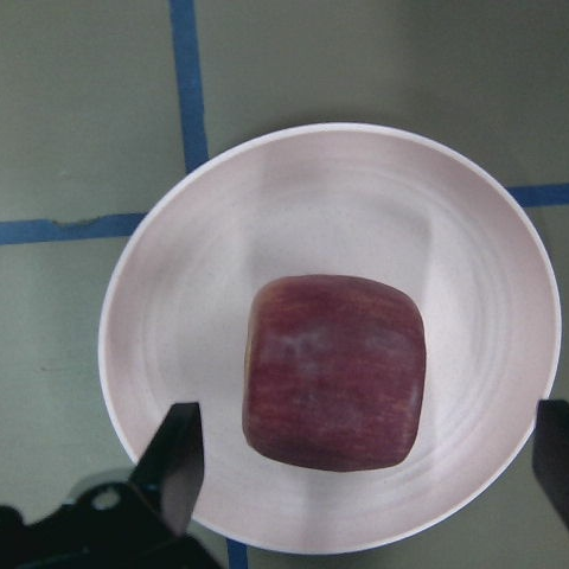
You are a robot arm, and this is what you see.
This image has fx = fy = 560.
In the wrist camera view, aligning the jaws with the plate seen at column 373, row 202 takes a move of 0.3 inches right and 2.2 inches up.
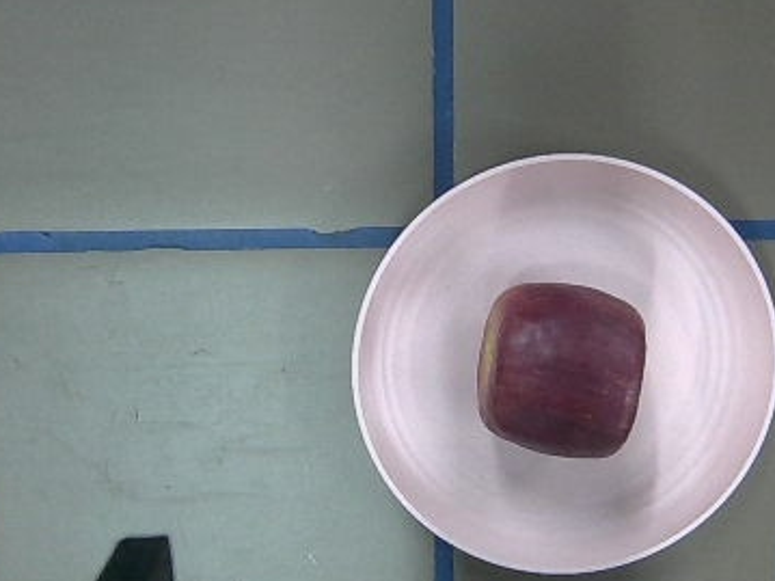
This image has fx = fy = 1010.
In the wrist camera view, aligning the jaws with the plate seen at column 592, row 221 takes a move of 2.8 inches right and 0.7 inches up.
